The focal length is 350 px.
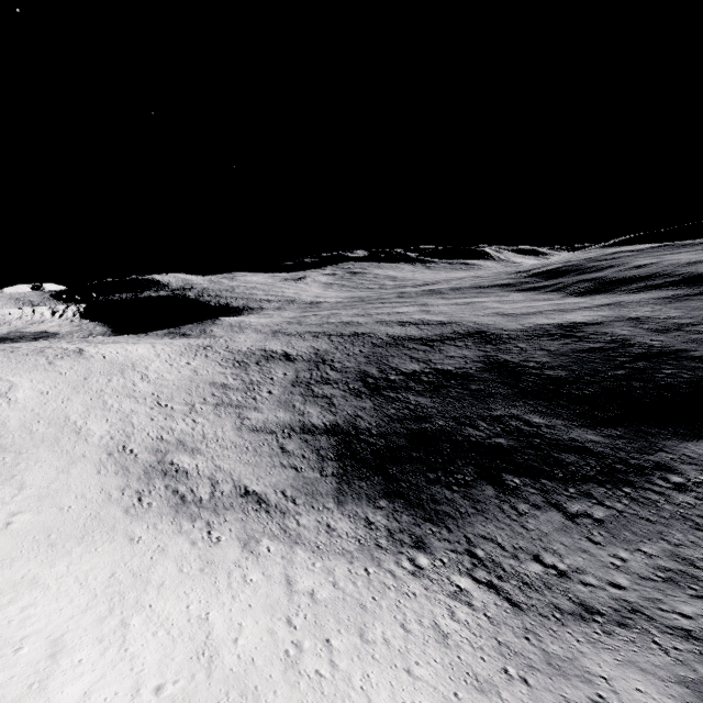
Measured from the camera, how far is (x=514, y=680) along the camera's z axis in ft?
58.6

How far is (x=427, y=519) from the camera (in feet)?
105

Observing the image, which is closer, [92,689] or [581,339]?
[92,689]

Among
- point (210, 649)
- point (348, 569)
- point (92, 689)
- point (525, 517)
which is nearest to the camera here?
point (92, 689)

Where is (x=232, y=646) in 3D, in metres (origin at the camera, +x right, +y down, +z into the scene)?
(-6.53, 16.17, 19.27)

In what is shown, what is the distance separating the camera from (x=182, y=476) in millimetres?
36688

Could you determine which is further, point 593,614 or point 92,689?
point 593,614

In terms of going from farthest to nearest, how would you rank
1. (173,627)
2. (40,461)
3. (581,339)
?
1. (581,339)
2. (40,461)
3. (173,627)

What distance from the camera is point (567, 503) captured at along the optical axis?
99.0 ft

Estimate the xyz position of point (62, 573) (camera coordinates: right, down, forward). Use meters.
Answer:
(-19.12, 14.69, 23.22)

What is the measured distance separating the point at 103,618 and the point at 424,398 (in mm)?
42161

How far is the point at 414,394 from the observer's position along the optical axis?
178ft

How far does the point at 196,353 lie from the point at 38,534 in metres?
49.7

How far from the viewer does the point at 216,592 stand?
77.9 ft

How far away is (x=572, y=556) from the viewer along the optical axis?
25.2 m

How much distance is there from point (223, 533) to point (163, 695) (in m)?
15.2

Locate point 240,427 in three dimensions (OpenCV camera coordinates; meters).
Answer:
(-14.83, 10.15, 46.75)

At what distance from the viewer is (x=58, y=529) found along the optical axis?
27188 mm

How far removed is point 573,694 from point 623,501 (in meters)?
17.5

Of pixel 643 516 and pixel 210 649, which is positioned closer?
pixel 210 649

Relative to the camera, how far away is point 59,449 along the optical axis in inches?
1420

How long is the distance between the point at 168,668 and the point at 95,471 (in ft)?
78.8

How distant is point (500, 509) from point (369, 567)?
41.8ft
